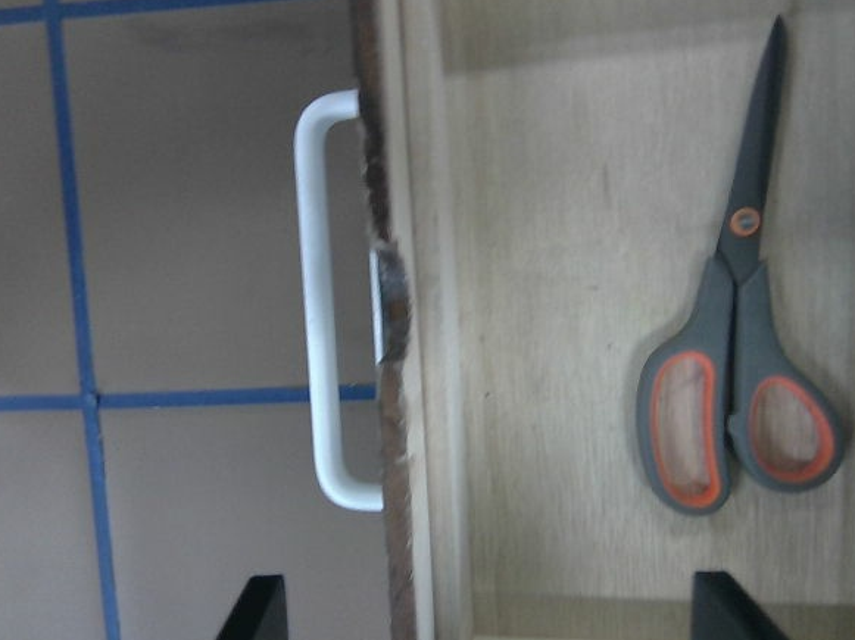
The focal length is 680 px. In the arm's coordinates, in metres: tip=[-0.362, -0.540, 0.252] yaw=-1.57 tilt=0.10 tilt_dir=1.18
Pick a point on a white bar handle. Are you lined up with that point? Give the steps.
White bar handle: pixel (348, 492)
Spot straight below the gripper: (489, 455)
Offset right in the picture: about -0.056 m
Offset up in the picture: about -0.009 m
Picture right, in the arm's axes = (cos(yaw), sin(yaw)) = (cos(-1.57), sin(-1.57)) = (0.001, -1.000)
Picture up, in the arm's axes = (-sin(yaw), cos(yaw)) = (1.000, 0.001)
Move = offset right * picture right + offset up * picture up = -0.056 * (0.001, -1.000) + (-0.009) * (1.000, 0.001) = (-0.009, 0.056) m
New position = tip + move = (-0.362, -0.540) + (-0.009, 0.056) = (-0.371, -0.484) m
Distance to move = sqrt((-0.009)^2 + 0.056^2) = 0.057 m
Lined up (within 0.02 m)? 0.057 >= 0.02, so no
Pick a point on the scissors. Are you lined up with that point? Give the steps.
Scissors: pixel (786, 433)
Spot straight below the gripper: (489, 455)
Offset right in the picture: about 0.121 m
Offset up in the picture: about 0.013 m
Picture right, in the arm's axes = (cos(yaw), sin(yaw)) = (cos(-1.57), sin(-1.57)) = (0.001, -1.000)
Picture up, in the arm's axes = (-sin(yaw), cos(yaw)) = (1.000, 0.001)
Move = offset right * picture right + offset up * picture up = 0.121 * (0.001, -1.000) + 0.013 * (1.000, 0.001) = (0.013, -0.121) m
New position = tip + move = (-0.362, -0.540) + (0.013, -0.121) = (-0.349, -0.661) m
Distance to move = sqrt(0.013^2 + (-0.121)^2) = 0.122 m
Lined up (within 0.02 m)? 0.122 >= 0.02, so no
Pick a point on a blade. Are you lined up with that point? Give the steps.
Blade: pixel (740, 233)
Spot straight below the gripper: (489, 455)
Offset right in the picture: about 0.099 m
Offset up in the picture: about 0.094 m
Picture right, in the arm's axes = (cos(yaw), sin(yaw)) = (cos(-1.57), sin(-1.57)) = (0.001, -1.000)
Picture up, in the arm's axes = (-sin(yaw), cos(yaw)) = (1.000, 0.001)
Move = offset right * picture right + offset up * picture up = 0.099 * (0.001, -1.000) + 0.094 * (1.000, 0.001) = (0.094, -0.099) m
New position = tip + move = (-0.362, -0.540) + (0.094, -0.099) = (-0.268, -0.639) m
Distance to move = sqrt(0.094^2 + (-0.099)^2) = 0.137 m
Lined up (within 0.02 m)? 0.137 >= 0.02, so no
